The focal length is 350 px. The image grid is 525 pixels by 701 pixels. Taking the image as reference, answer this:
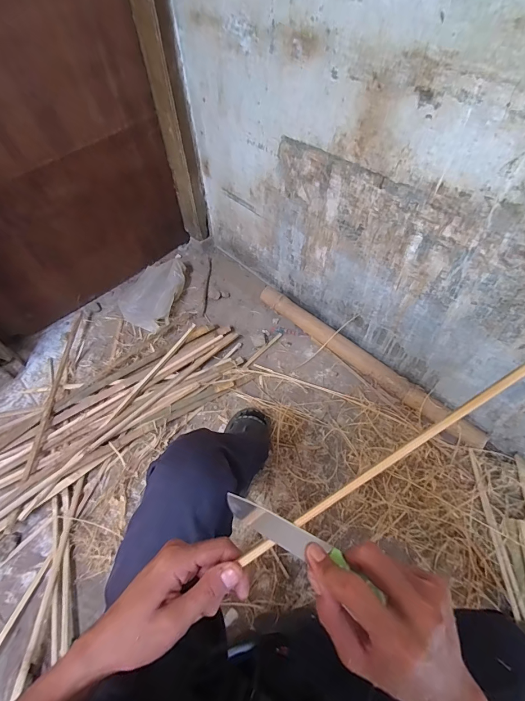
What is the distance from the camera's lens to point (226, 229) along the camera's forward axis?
4.667 ft

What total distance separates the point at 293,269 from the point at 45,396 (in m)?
0.959

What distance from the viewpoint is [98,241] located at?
1.280m

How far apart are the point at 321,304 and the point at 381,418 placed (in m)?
0.441

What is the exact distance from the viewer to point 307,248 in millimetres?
1107

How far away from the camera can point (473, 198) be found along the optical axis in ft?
2.176

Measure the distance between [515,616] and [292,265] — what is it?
1.108 m

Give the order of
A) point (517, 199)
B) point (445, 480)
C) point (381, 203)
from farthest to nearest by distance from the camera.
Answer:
point (445, 480) > point (381, 203) > point (517, 199)

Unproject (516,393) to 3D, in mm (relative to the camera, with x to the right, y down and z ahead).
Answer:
(630, 107, 857)

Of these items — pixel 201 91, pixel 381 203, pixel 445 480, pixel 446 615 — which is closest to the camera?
pixel 446 615

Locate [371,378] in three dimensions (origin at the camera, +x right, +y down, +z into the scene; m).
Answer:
(0.361, 0.094, 1.147)

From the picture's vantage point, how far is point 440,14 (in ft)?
1.768

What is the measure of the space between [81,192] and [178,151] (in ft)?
1.163

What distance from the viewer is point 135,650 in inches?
10.93

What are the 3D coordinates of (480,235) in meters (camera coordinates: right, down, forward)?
(0.437, -0.231, 0.694)

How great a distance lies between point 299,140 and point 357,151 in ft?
0.568

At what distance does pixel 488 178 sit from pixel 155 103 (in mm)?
1023

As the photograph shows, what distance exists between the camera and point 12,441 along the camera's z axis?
3.579 feet

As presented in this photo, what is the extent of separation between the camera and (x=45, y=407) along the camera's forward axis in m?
1.147

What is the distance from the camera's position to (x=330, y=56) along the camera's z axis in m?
0.696

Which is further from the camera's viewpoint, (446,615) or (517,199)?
(517,199)

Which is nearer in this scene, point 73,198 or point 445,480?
point 445,480
